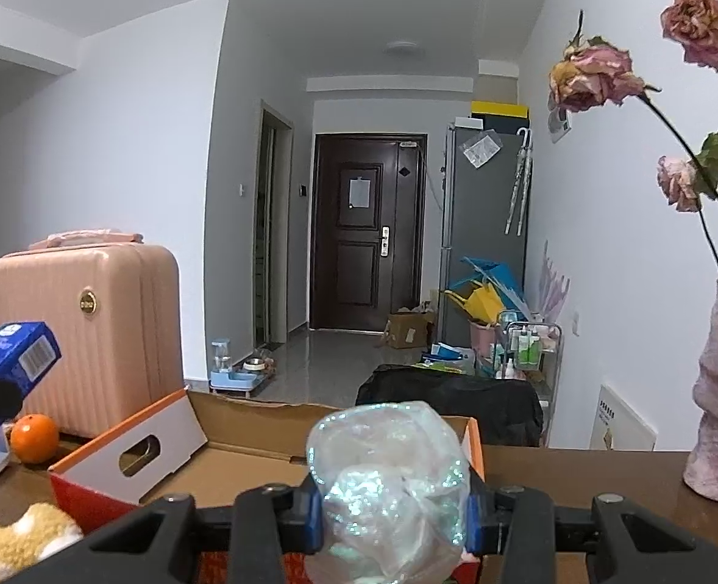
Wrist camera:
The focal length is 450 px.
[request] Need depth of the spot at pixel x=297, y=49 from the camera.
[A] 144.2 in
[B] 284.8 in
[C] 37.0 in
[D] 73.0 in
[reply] A
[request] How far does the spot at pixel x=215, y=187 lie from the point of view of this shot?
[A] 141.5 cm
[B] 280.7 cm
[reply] B
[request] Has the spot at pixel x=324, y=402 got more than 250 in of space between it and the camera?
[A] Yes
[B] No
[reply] B
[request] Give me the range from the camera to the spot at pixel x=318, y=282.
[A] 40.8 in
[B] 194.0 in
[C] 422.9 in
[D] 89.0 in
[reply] B
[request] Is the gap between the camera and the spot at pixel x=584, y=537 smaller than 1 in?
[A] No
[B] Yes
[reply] A
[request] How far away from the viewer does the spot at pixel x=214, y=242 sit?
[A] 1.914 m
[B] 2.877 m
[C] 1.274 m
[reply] B
